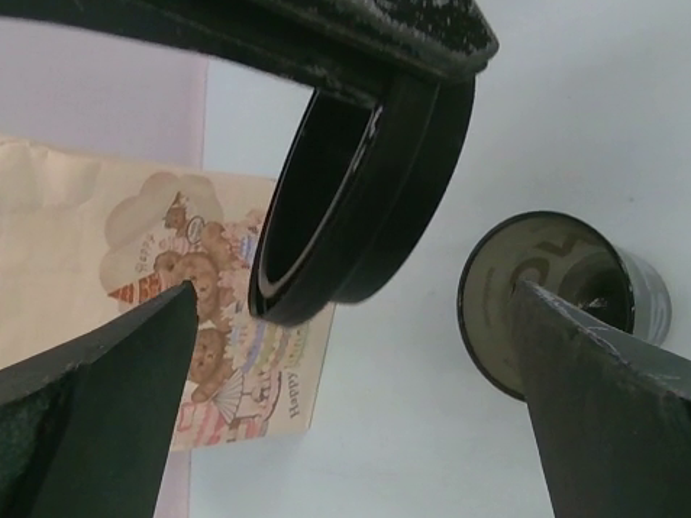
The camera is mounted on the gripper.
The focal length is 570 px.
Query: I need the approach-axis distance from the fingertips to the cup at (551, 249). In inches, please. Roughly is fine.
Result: 4
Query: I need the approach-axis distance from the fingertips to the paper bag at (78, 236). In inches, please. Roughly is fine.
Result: 6
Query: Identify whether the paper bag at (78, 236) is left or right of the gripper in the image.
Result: left
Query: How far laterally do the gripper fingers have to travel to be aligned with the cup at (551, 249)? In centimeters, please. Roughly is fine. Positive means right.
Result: +11
